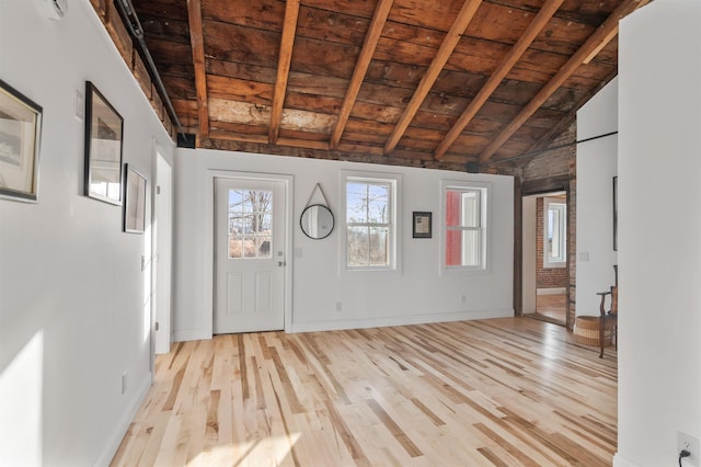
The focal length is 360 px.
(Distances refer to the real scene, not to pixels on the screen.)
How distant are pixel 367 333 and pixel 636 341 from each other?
3166 millimetres

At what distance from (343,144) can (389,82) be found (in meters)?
1.13

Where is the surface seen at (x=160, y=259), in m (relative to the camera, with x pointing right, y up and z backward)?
(-2.11, -0.29, -3.95)

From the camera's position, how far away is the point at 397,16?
327cm

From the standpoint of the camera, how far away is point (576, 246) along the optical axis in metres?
4.73

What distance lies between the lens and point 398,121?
4633 mm

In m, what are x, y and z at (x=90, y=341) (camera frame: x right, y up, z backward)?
(-1.31, -0.54, -1.79)

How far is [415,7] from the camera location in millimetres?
3203

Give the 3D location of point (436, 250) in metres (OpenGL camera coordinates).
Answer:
(1.30, -0.26, -5.36)

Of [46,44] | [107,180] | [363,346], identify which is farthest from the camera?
[363,346]

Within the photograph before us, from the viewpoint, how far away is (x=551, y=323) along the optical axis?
209 inches

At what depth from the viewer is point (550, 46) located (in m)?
3.76

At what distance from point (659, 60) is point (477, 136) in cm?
340

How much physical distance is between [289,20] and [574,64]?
9.97 ft

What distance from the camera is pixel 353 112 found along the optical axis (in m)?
4.41

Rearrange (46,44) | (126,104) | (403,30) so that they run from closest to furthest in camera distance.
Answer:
(46,44)
(126,104)
(403,30)

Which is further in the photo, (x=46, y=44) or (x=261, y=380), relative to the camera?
(x=261, y=380)

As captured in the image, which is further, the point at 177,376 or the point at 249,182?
the point at 249,182

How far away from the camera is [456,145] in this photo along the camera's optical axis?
5277 mm

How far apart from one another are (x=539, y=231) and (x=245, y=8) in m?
7.44

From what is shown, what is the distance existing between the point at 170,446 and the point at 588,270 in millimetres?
4889

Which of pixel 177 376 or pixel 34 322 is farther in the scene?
pixel 177 376

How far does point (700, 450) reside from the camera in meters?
1.57
